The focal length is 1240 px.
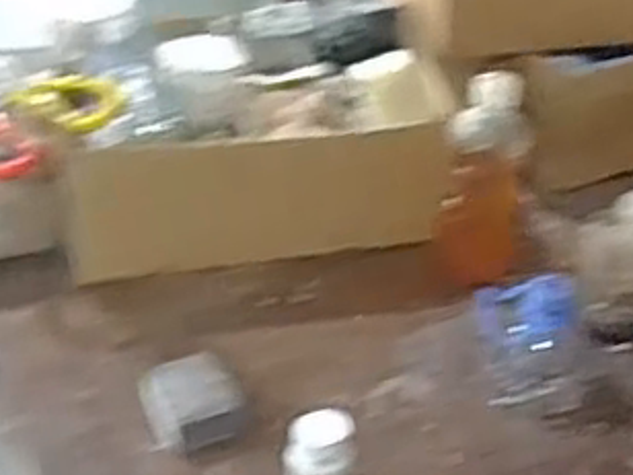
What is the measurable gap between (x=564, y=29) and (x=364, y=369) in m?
0.443

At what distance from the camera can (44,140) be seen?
0.992m

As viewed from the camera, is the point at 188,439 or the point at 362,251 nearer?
the point at 188,439

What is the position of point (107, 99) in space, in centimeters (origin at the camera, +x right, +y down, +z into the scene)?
(-15.6, -10.5, 98.1)

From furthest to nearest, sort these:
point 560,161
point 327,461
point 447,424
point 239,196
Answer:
point 560,161 → point 239,196 → point 447,424 → point 327,461

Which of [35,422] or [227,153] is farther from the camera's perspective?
[227,153]

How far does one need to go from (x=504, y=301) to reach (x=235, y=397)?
0.680ft

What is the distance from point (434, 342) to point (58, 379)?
28.1 centimetres

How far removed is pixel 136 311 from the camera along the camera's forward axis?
1027mm

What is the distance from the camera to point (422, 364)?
0.974 m

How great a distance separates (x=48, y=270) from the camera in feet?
3.494

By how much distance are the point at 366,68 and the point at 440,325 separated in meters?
0.224

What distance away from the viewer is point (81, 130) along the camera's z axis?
970mm

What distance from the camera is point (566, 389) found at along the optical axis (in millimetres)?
914

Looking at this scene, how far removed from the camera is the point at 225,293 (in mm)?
1046

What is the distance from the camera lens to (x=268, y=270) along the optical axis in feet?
3.466

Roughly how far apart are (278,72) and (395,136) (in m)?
0.198

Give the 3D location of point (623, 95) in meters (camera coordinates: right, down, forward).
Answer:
(0.286, -0.133, 1.132)

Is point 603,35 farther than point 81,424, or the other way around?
point 603,35

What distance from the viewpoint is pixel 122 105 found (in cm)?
97.4

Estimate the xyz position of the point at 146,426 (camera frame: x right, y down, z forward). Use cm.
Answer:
(-11.4, 13.0, 88.7)

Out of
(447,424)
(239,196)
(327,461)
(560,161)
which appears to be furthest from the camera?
(560,161)

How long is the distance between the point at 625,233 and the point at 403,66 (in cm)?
22.6
